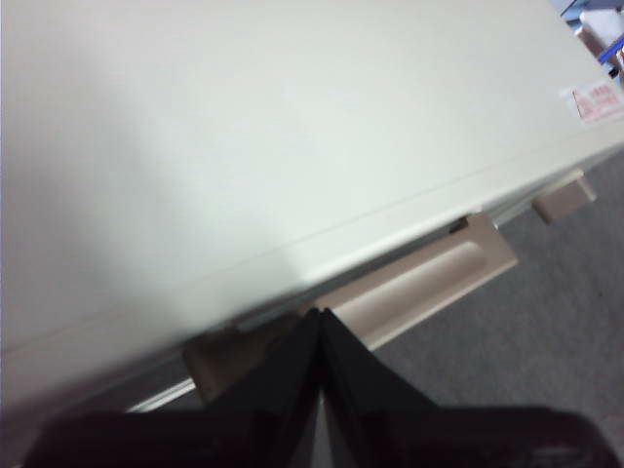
Operator: Say how far the tool tip is from the handle at pixel <409, 288>. [centimeters] A rough figure will do.
Robot: About 5 centimeters
